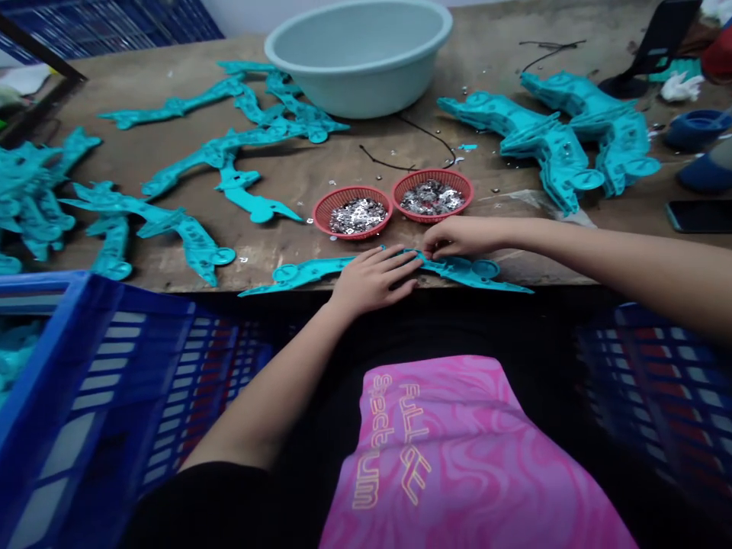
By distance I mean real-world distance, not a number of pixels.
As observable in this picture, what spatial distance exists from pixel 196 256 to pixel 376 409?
1.468ft

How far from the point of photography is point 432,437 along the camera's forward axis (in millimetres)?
215

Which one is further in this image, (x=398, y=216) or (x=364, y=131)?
(x=364, y=131)

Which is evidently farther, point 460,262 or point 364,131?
point 364,131

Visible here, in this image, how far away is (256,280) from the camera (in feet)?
1.504

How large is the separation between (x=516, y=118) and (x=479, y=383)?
1.873 feet

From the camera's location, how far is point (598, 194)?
1.212 feet

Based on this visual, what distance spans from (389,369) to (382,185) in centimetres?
42.8

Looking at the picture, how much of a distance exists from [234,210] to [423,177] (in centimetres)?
38.8

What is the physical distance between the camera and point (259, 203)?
20.08 inches

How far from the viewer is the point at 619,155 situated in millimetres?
331

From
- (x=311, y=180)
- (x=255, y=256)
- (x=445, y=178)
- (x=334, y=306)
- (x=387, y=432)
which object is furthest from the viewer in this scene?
(x=311, y=180)

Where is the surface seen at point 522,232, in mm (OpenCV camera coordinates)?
(171, -61, 246)

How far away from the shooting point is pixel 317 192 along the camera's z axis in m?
0.514

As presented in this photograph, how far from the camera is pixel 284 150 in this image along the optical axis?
0.584 metres

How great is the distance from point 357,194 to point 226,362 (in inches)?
21.34

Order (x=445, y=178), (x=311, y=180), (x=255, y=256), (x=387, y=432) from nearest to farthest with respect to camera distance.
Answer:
1. (x=387, y=432)
2. (x=445, y=178)
3. (x=255, y=256)
4. (x=311, y=180)

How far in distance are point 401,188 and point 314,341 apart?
37.3 centimetres

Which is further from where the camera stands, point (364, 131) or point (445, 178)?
point (364, 131)

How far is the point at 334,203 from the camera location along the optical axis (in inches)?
18.44

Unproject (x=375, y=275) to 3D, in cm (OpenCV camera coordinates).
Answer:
(1.5, 0.2, 34.7)

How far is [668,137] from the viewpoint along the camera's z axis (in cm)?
36.6

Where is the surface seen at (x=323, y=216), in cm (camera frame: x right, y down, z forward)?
(-7.6, -14.2, 47.1)
